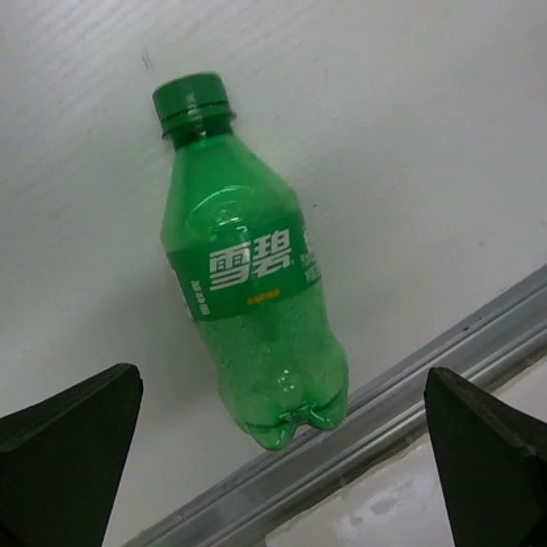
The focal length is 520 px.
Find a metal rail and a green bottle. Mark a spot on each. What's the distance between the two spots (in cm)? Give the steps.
Metal rail: at (210, 543), depth: about 33.9 cm
Green bottle: at (236, 245), depth: about 20.3 cm
Difference across the image: about 18.0 cm
Depth difference = 33.9 - 20.3 = 13.6 cm
Total distance = sqrt(difference across the image^2 + depth difference^2) = sqrt(18.0^2 + 13.6^2) = 22.6 cm
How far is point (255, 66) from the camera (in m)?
0.23
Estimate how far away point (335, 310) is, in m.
0.29
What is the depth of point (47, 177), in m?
0.23
